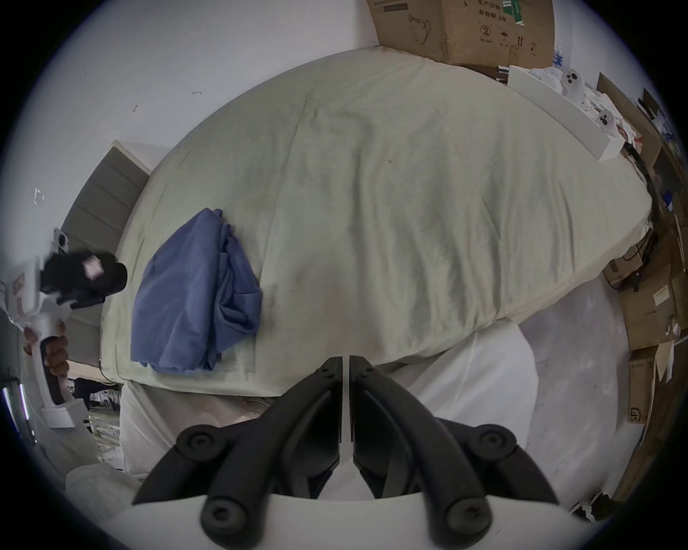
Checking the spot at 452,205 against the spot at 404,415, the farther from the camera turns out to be the spot at 452,205.
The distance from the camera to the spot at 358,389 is 81 mm.
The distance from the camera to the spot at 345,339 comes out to 151 mm.
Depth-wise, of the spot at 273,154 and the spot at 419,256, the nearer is the spot at 419,256.
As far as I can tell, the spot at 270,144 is 289 mm from the camera.
